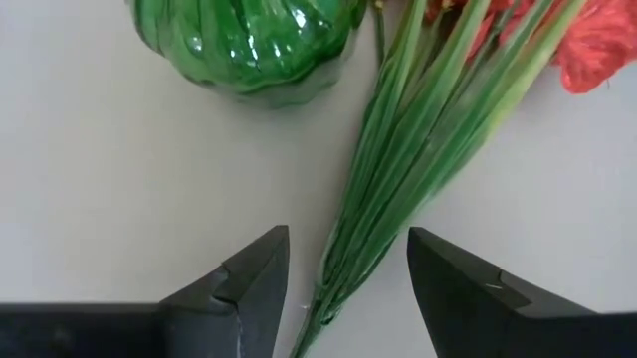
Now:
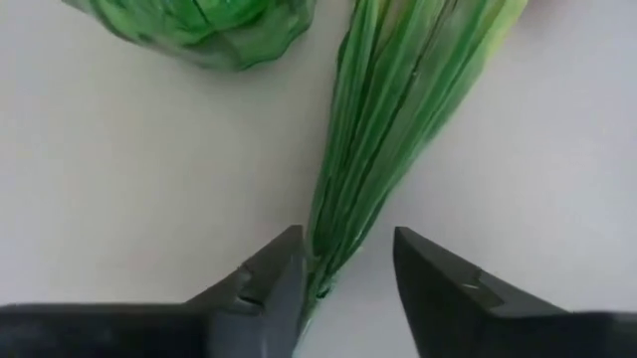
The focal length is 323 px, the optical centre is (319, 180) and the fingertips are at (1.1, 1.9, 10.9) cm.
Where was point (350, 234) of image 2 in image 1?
[359, 269]
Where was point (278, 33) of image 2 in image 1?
[311, 87]
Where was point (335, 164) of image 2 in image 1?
[353, 204]
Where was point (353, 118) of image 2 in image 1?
[373, 167]
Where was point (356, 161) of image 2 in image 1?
[371, 205]
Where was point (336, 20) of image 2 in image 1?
[362, 82]
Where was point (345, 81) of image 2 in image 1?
[369, 136]
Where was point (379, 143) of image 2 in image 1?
[393, 192]
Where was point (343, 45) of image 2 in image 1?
[370, 107]
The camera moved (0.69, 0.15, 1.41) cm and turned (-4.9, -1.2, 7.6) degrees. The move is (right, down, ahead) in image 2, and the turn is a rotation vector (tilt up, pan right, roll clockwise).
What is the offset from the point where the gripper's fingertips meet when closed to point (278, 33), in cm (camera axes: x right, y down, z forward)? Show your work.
Same point in image 1: (311, 87)
Lens distortion: small
Without the rotation = (311, 87) rotated by (4.9, 1.2, -7.6) degrees = (303, 58)
Shift in x = 303 - 278 = 25 px
Pixels from centre = 303 - 319 = -16 px
Depth = (focal length × move right - pixels from centre × move ahead) / shift = (323 × 0.69 - (-16) × 1.41) / 25 = (222.87 - (-22.56)) / 25 = 245.43 / 25 = 9.8 cm
Right of the camera = (x - centre x) × depth / focal length = (278 - 319) × 9.8 / 323 = -1.2 cm
Down from the camera = (y - centre y) × depth / focal length = (33 - 180) × 9.8 / 323 = -4.5 cm
Offset = (right, down, depth) - fingertips = (-1.2, -4.5, 9.8) - (1.1, 1.9, 10.9) = (-2.3, -6.4, -1.1) cm
Would the fingertips close on that exact spot? no
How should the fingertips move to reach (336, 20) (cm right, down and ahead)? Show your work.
Same point in image 1: (362, 82)
Lens distortion: small
Without the rotation = (362, 82) rotated by (4.9, 1.2, -7.6) degrees = (355, 45)
Shift in y = 45 - 20 = 25 px
Pixels from centre = 45 - 180 = -135 px
Depth = (focal length × move down - pixels from centre × move ahead) / shift = (323 × 0.15 - (-135) × 1.41) / 25 = (48.45 - (-190.35)) / 25 = 238.8 / 25 = 9.6 cm
Right of the camera = (x - centre x) × depth / focal length = (336 - 319) × 9.6 / 323 = 0.5 cm
Down from the camera = (y - centre y) × depth / focal length = (20 - 180) × 9.6 / 323 = -4.8 cm
Offset = (right, down, depth) - fingertips = (0.5, -4.8, 9.6) - (1.1, 1.9, 10.9) = (-0.6, -6.7, -1.3) cm
Would the fingertips close on that exact spot? no
